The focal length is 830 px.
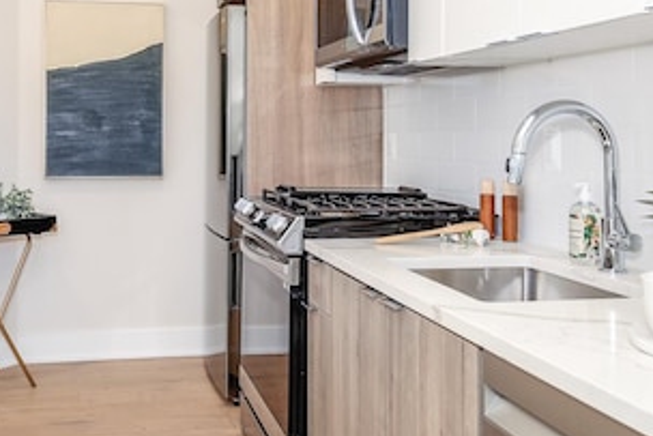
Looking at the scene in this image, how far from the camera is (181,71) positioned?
13.9 feet

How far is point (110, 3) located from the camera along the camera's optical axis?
4.11 m

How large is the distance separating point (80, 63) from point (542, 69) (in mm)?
2593

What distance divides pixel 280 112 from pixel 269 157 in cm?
19

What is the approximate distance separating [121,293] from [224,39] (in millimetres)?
1561

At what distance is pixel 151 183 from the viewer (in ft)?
14.0

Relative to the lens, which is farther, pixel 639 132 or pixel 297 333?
pixel 297 333

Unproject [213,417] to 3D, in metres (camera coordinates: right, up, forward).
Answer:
(-0.46, -0.81, 3.46)

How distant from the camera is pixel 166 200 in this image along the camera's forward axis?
4305 mm

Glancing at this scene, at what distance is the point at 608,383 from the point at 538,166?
4.65 ft

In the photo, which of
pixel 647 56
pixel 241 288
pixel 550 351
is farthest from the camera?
pixel 241 288

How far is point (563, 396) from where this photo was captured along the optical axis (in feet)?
3.65

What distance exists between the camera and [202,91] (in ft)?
14.1

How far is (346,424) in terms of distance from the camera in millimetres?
2095

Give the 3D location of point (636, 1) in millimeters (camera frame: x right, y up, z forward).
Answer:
(512, 359, 1353)

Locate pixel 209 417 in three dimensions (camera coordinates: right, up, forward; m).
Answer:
(-0.48, -0.81, 3.46)

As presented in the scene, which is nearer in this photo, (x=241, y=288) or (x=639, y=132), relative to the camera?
(x=639, y=132)

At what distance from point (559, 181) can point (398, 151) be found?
1128 mm

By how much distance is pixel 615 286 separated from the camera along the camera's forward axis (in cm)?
173

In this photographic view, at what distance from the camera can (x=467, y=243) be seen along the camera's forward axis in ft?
7.55

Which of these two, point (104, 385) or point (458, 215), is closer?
point (458, 215)

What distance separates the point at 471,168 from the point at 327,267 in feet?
2.44

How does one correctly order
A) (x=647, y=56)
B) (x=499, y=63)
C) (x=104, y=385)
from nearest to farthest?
(x=647, y=56), (x=499, y=63), (x=104, y=385)
